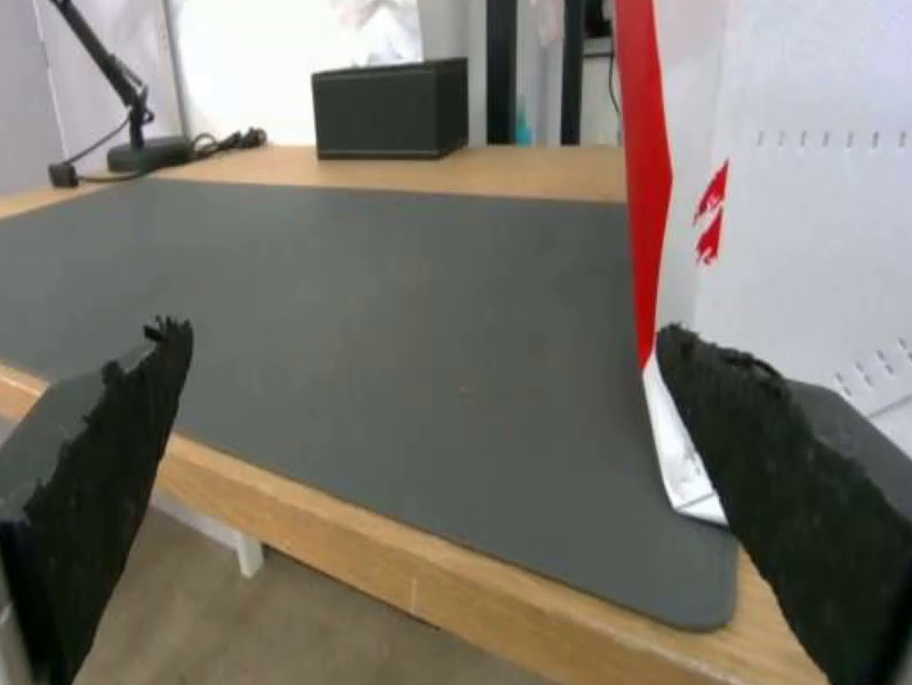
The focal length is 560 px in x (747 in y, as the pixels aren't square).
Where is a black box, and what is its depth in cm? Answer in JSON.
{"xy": [391, 109], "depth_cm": 78.1}
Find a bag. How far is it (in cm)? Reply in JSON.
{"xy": [799, 181], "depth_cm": 17.0}
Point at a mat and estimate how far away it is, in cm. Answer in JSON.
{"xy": [342, 318], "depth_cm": 39.5}
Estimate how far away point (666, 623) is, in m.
0.187
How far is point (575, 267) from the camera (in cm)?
42.7
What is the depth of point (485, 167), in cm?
72.8
